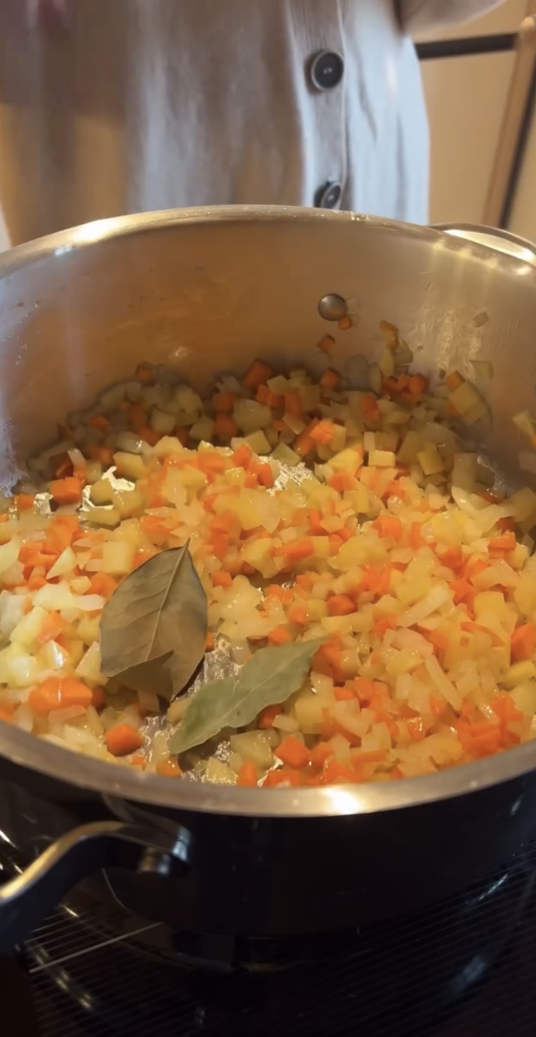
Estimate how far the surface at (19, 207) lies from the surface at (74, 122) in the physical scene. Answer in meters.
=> 0.045 meters
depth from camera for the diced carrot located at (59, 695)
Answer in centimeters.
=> 37.2 centimeters
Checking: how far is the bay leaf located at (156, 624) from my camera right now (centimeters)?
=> 38.3 centimeters
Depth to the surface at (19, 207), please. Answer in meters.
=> 0.477 meters
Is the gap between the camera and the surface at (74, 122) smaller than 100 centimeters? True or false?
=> true
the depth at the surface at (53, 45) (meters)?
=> 0.432 meters
